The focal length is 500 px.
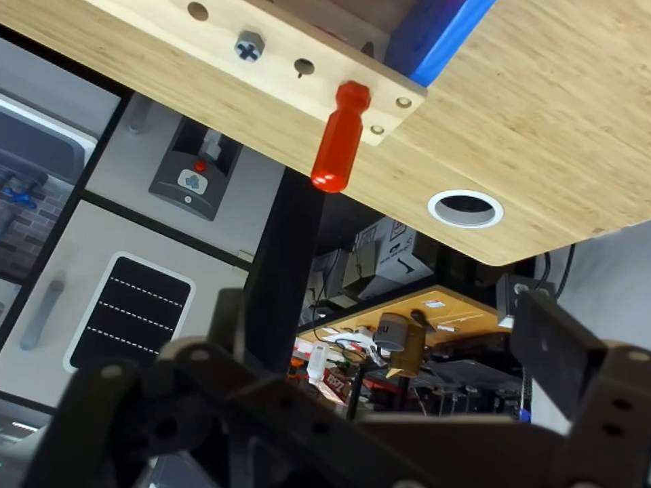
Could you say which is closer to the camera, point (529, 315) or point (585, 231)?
point (529, 315)

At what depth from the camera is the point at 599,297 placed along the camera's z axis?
106.9cm

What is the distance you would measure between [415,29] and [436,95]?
133 mm

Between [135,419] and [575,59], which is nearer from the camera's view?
[135,419]

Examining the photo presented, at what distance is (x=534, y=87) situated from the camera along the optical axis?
0.470 metres

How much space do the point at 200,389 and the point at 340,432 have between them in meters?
0.034

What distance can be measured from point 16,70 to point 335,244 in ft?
7.203

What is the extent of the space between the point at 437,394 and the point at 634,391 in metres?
1.931

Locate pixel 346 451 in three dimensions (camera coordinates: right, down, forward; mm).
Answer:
(3, 32, 78)

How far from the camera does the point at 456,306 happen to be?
1284 millimetres

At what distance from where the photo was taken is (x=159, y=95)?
0.644m

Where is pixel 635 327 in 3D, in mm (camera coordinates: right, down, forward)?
(576, 157, 976)

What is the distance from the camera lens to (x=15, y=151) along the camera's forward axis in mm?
852

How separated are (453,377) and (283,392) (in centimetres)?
167.0

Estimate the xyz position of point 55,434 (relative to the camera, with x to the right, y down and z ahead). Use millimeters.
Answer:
(-48, 34, 85)

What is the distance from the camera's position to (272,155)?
704 mm

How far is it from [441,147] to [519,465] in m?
0.521

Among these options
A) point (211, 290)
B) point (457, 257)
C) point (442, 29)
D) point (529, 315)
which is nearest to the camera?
point (529, 315)

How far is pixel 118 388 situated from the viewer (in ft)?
0.322

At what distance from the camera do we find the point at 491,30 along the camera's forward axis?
1.411 feet

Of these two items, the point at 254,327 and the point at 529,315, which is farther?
the point at 254,327

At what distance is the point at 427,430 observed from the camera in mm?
95

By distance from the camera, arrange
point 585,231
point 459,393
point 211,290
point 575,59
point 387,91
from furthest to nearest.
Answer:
point 459,393 > point 211,290 > point 585,231 > point 575,59 > point 387,91
